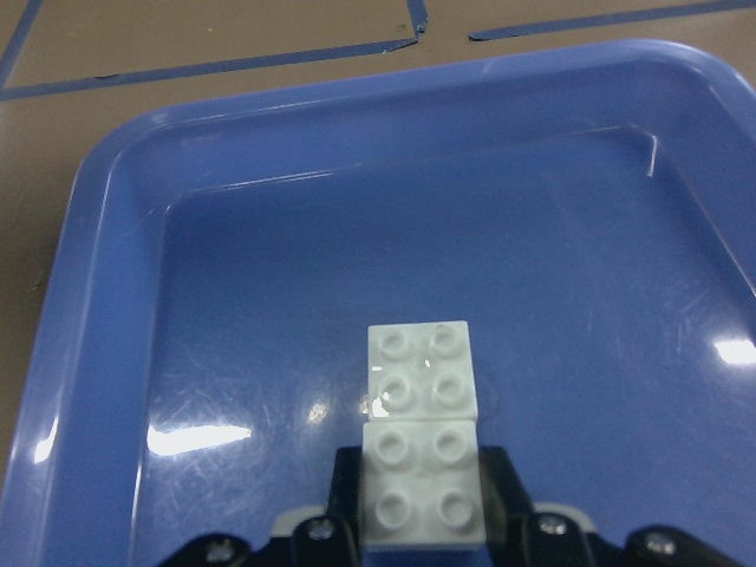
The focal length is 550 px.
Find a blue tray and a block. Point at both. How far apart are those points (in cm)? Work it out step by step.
Blue tray: pixel (558, 200), depth: about 22.7 cm
Block: pixel (421, 378), depth: about 16.5 cm
Gap in the image plane: about 8.8 cm
Depth gap = 22.7 - 16.5 = 6.2 cm
Distance = sqrt(gap in the image plane^2 + depth gap^2) = sqrt(8.8^2 + 6.2^2) = 10.8 cm
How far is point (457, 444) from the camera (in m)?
0.151
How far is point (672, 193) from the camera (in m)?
0.224
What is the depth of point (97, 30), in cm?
33.0
